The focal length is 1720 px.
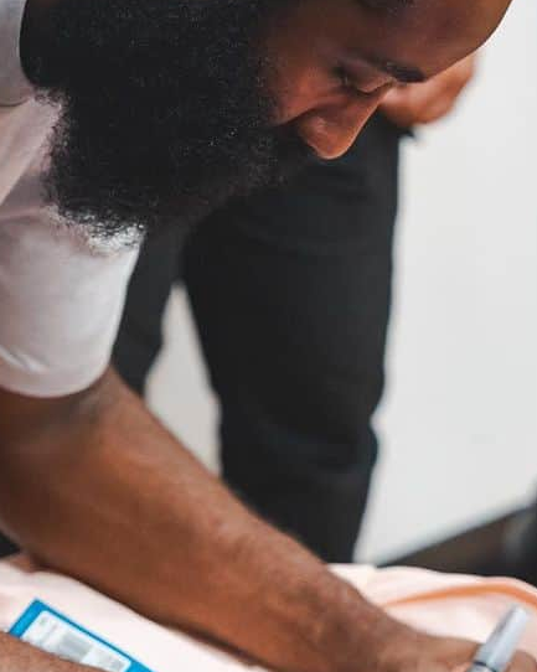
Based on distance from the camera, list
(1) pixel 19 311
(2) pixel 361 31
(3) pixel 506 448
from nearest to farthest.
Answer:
(2) pixel 361 31, (1) pixel 19 311, (3) pixel 506 448

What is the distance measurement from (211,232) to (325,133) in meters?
0.58

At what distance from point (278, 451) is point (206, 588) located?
53 centimetres

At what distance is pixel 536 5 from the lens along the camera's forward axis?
1.98 m

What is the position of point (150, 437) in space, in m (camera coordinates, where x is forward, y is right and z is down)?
(1.31, -0.09, 0.08)

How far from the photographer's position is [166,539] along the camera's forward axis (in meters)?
1.25

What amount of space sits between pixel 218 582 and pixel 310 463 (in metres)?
0.55

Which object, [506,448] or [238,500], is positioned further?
[506,448]

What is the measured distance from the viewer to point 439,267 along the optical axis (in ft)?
6.72

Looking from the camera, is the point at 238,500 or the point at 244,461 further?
the point at 244,461

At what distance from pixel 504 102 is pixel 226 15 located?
1.06 metres

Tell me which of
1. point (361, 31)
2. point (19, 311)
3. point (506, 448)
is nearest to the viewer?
point (361, 31)

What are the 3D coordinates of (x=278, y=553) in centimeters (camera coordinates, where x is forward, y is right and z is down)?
(124, 1, 16)

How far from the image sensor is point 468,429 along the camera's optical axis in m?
2.20

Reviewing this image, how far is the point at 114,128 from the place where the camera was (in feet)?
3.57

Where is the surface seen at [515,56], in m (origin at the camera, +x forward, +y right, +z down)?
(1.99, 0.29, -0.33)

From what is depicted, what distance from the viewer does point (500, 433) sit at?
2.24m

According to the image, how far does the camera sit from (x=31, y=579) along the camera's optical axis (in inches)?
48.8

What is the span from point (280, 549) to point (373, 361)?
0.52 metres

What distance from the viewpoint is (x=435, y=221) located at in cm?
202

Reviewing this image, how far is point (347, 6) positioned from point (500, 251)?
3.84 ft

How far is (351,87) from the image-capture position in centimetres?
102
